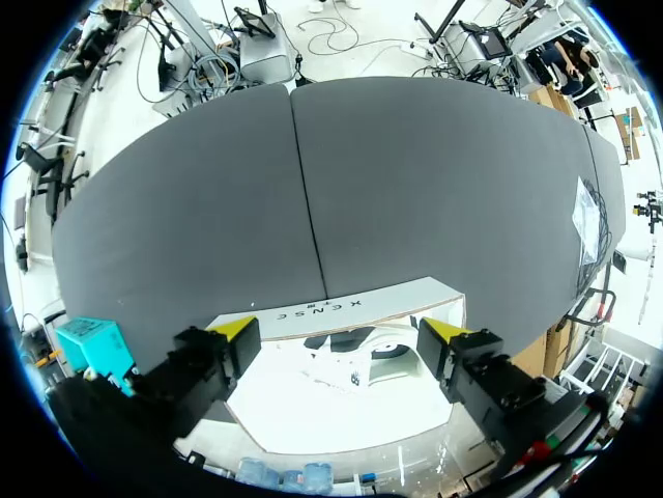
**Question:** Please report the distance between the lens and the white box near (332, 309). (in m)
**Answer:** around 0.296 metres

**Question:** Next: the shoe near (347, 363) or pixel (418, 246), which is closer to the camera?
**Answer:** the shoe near (347, 363)

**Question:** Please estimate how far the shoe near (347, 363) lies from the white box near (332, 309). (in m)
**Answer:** around 0.081 metres

